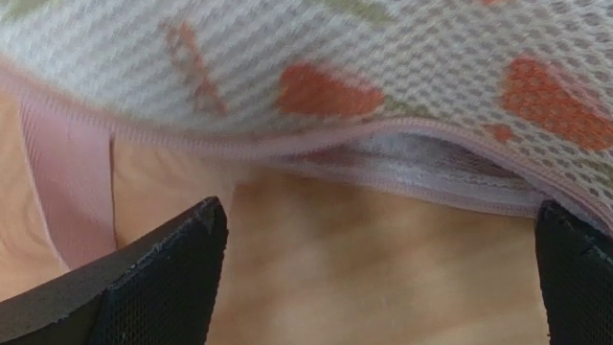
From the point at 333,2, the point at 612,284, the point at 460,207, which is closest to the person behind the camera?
the point at 612,284

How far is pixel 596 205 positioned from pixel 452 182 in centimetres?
3.7

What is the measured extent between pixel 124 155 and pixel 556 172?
10.8 cm

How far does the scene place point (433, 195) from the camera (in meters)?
0.153

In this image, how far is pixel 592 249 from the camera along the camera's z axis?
0.351ft

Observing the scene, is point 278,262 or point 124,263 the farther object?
point 278,262

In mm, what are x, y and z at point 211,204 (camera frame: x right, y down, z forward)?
(-21, 7, 148)

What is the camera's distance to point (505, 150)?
13.1 centimetres

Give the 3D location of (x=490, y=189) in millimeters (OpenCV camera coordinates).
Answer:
(45, 4, 148)

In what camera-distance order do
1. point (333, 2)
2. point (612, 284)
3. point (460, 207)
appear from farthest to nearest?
1. point (460, 207)
2. point (333, 2)
3. point (612, 284)

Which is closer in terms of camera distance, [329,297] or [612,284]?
[612,284]

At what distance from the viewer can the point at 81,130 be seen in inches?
6.71

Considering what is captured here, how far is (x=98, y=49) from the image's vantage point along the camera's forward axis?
0.498ft

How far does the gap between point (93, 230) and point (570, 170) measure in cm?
12.2

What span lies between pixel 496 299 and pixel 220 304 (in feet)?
0.234

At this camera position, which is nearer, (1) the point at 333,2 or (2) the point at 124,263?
(2) the point at 124,263

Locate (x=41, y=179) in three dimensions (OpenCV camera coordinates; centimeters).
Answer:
(-6.9, 0.2, 17.4)

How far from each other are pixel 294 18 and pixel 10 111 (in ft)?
0.286

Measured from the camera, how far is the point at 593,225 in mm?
123

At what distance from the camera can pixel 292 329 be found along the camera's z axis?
0.165 metres

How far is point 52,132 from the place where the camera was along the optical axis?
0.565ft

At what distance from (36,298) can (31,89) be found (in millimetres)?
83

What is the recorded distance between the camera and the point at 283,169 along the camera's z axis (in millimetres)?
161
